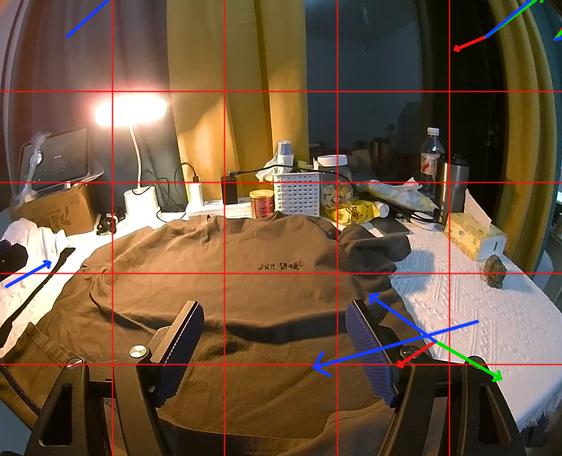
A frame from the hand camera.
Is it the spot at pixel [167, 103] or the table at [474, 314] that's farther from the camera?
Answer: the spot at pixel [167, 103]
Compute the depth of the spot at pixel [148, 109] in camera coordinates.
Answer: 43 centimetres
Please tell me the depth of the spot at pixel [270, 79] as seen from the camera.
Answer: 48 centimetres
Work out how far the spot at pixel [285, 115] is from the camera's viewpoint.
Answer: 50 centimetres
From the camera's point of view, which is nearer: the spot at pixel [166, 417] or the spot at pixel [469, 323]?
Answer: the spot at pixel [166, 417]
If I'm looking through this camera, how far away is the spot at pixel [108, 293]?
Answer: 30 centimetres
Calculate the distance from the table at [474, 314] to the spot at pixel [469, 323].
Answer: 2 centimetres
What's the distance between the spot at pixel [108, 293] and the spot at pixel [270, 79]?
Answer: 54 centimetres
